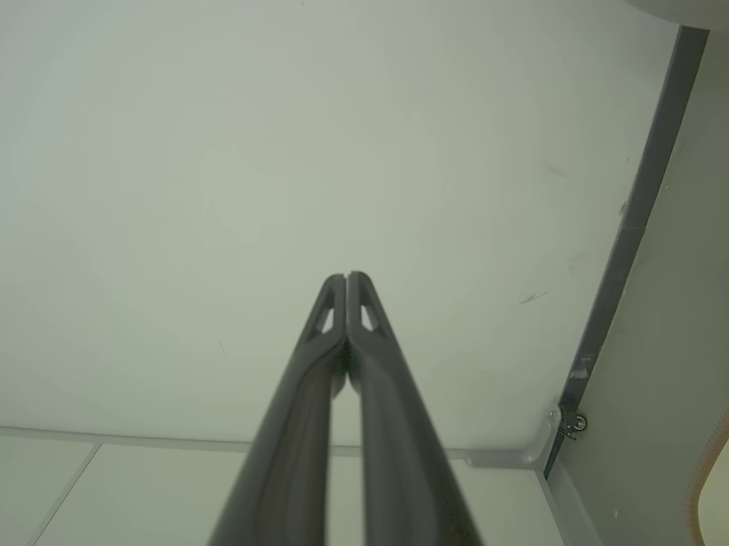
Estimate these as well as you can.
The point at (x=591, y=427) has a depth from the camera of 91 cm.
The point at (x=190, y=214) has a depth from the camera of 70 cm.
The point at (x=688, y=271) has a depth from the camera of 64 cm.
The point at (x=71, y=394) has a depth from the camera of 92 cm.
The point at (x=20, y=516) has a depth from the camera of 76 cm.
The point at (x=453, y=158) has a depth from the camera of 67 cm.
